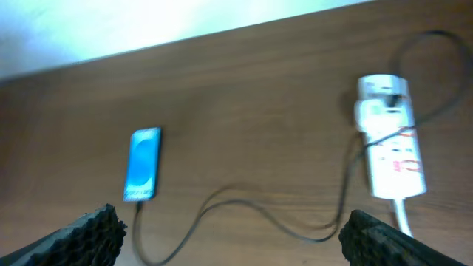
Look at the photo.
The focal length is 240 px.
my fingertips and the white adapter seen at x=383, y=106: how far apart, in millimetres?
~361 millimetres
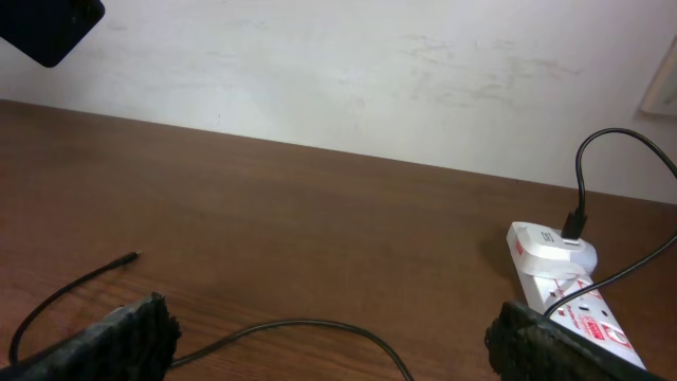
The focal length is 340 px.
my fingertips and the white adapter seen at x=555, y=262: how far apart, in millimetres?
~312 millimetres
